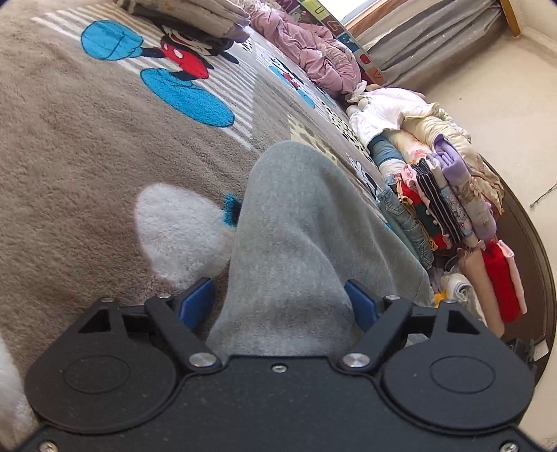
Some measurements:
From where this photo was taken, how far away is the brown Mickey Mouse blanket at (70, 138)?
4.1 inches.
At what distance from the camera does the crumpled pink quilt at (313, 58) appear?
47.5 inches.
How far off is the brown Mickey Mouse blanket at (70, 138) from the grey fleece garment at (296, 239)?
5.5 inches.
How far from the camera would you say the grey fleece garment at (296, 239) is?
4.8 inches.
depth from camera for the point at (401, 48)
54.0 inches.
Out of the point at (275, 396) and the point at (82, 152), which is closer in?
The point at (275, 396).
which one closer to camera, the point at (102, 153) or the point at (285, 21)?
The point at (102, 153).
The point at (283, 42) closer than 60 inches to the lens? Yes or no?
Yes.
